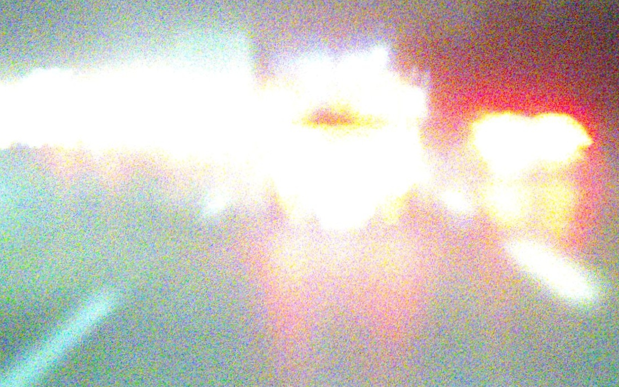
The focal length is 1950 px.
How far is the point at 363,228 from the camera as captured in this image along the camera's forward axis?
70.7 ft

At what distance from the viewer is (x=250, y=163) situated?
6133cm

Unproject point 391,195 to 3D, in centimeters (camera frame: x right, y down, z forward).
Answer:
(90, 2, 2154)

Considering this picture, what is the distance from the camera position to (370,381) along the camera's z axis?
11.1 metres

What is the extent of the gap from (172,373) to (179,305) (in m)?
4.00

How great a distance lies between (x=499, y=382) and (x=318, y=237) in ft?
35.2

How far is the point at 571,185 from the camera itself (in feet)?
124

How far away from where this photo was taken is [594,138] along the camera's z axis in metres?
37.8

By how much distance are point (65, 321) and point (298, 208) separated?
784 centimetres

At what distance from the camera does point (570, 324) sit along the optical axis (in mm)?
13834

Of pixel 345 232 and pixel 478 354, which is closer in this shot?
pixel 478 354

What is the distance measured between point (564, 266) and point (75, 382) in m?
8.27

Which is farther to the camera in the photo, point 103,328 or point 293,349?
point 103,328

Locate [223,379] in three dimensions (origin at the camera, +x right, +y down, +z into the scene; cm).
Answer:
(-49, 105, 1118)

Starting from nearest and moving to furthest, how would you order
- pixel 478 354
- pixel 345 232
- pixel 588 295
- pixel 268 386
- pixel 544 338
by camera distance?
pixel 268 386 → pixel 478 354 → pixel 544 338 → pixel 588 295 → pixel 345 232

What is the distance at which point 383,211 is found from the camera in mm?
21597

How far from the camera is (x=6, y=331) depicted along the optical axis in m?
13.3

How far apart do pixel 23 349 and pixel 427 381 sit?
2958mm

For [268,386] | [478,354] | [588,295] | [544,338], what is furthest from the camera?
[588,295]

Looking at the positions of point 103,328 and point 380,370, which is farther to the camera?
point 103,328

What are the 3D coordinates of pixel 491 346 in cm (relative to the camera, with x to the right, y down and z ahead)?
(116, 97, 1244)

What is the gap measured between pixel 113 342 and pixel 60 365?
91cm

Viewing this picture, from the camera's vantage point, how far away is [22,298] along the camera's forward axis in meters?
15.7
